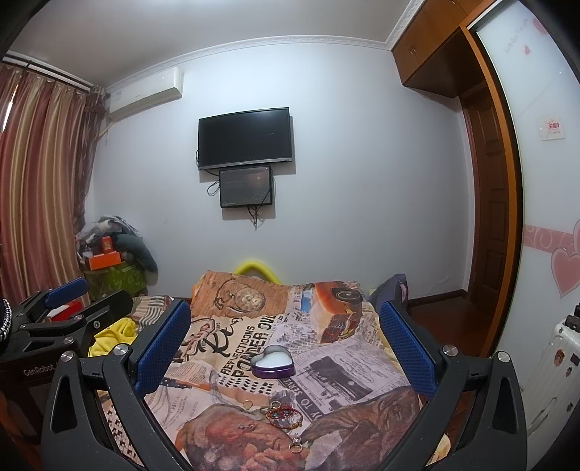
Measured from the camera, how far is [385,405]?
29.4 centimetres

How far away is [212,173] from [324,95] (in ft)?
3.702

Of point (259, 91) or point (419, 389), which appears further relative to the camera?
point (259, 91)

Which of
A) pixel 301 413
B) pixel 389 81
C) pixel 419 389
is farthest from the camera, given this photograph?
pixel 389 81

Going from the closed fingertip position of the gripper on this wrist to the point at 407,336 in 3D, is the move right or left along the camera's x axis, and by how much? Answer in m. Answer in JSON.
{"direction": "right", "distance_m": 0.057}

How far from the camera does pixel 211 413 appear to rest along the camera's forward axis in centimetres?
29.2

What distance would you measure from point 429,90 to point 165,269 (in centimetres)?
300.0

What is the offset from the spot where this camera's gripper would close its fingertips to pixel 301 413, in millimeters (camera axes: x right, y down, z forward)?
(33, 279, 186)

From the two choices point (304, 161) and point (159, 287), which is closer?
point (304, 161)

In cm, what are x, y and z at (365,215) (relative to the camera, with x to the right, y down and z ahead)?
(65.2, -19.1, 167.7)

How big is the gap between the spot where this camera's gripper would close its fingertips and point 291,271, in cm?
164.9

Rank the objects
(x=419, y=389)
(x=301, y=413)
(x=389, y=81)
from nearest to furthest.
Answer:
1. (x=419, y=389)
2. (x=301, y=413)
3. (x=389, y=81)

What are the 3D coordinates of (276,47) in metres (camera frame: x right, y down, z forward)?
(-0.061, -1.752, 1.482)

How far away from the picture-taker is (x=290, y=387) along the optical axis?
39.1 centimetres

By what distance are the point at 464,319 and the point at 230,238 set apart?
2140 millimetres

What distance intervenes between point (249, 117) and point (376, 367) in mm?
1725

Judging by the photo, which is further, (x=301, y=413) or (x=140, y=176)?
(x=140, y=176)

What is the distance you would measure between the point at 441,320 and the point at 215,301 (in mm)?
1767

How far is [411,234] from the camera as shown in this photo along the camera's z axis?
168.5cm

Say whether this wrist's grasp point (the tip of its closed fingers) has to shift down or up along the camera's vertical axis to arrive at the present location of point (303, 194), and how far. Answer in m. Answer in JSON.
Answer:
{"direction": "up", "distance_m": 0.377}

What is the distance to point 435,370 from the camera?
6.1 centimetres

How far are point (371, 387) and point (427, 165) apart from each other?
1900 mm

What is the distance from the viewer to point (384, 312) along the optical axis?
0.368 feet

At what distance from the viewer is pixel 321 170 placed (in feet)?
5.382

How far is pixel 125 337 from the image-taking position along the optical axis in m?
0.618

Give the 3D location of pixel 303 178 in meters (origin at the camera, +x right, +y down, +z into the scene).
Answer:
(0.155, -0.467, 1.654)

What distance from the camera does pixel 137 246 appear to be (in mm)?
1594
